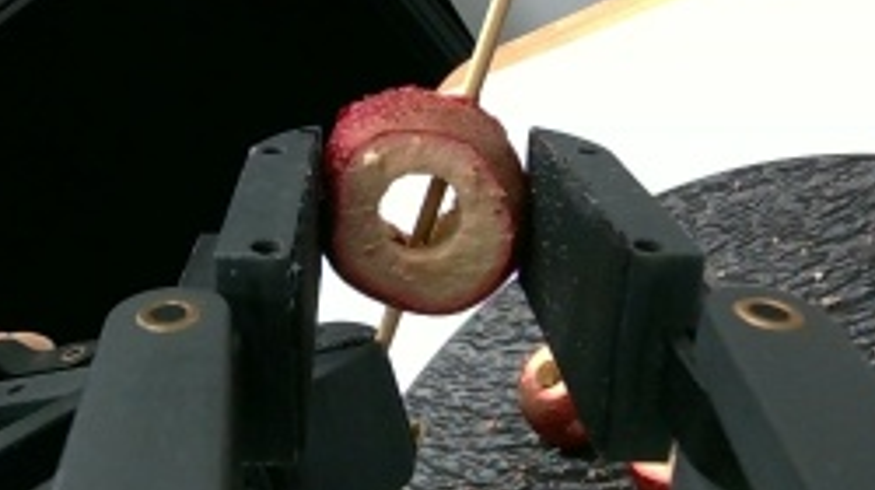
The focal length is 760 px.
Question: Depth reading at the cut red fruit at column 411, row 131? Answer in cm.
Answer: 10cm

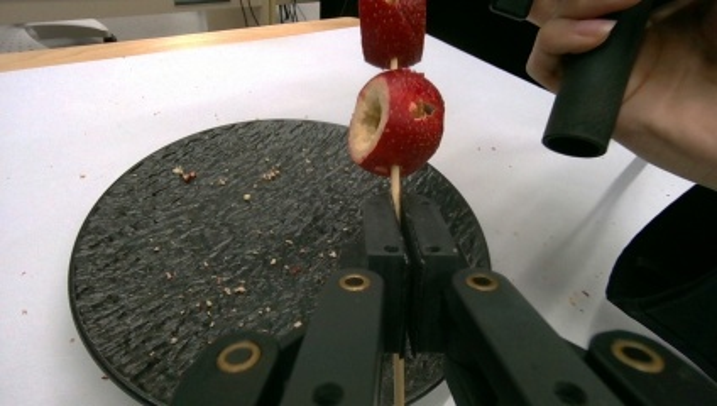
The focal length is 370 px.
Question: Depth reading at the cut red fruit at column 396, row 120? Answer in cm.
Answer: 9cm

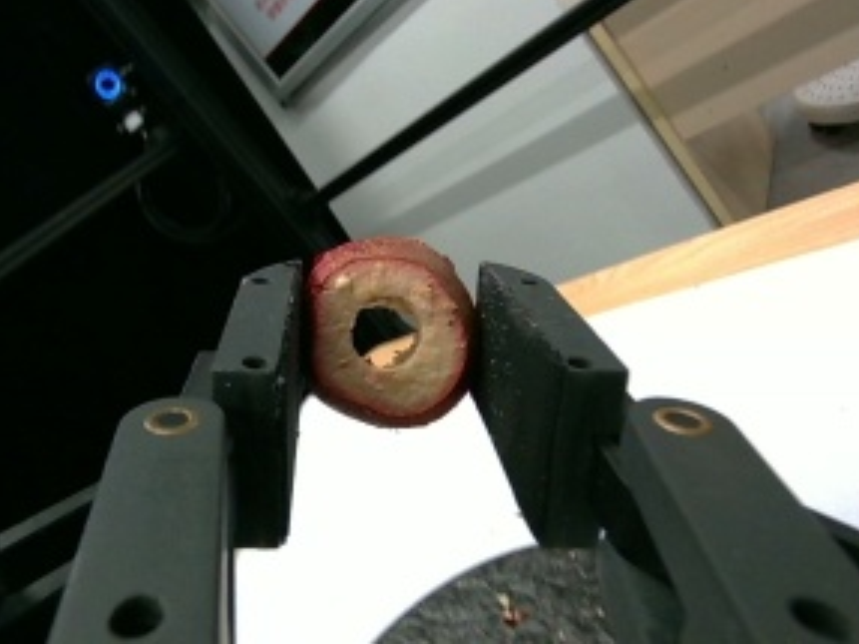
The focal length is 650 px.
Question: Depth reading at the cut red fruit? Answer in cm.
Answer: 10cm

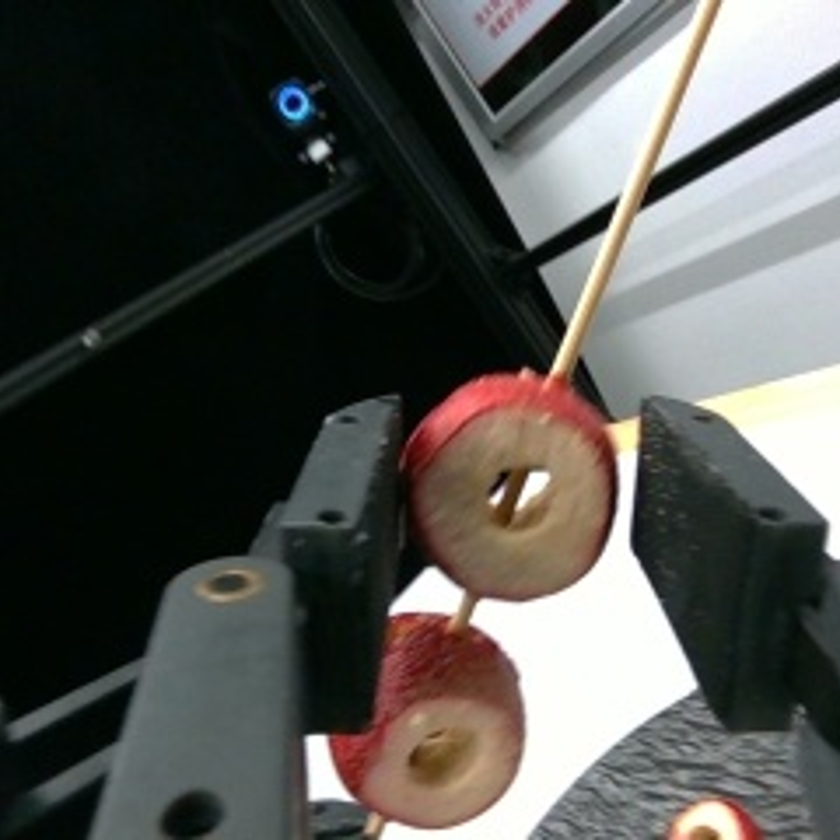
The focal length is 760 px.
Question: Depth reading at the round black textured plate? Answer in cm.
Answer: 24cm

